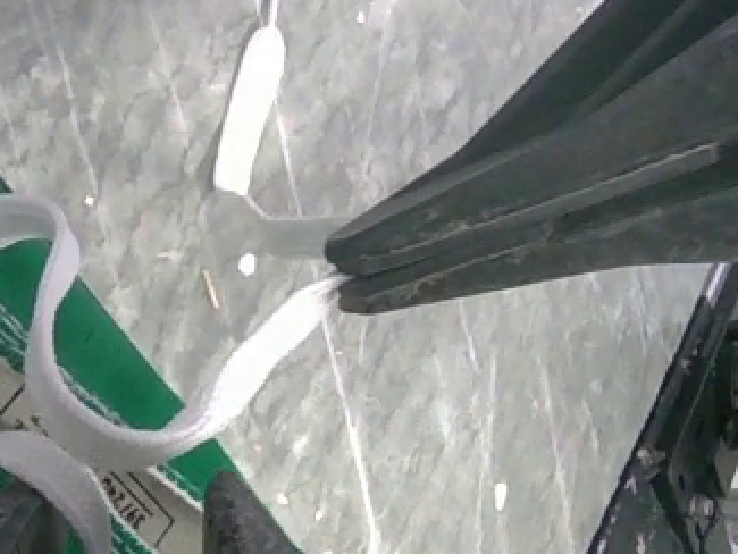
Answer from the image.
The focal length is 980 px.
In terms of distance to the camera, between the spot at (430, 219) and the spot at (582, 35) the larger belongs to the spot at (582, 35).
From the viewpoint of this photo, the spot at (23, 498) is 12.1 cm away.
In camera coordinates, the spot at (727, 348) has a depth of 55.0 cm.
The real-world distance between the spot at (586, 280) and the spot at (571, 427) is approximately 6.5 cm.
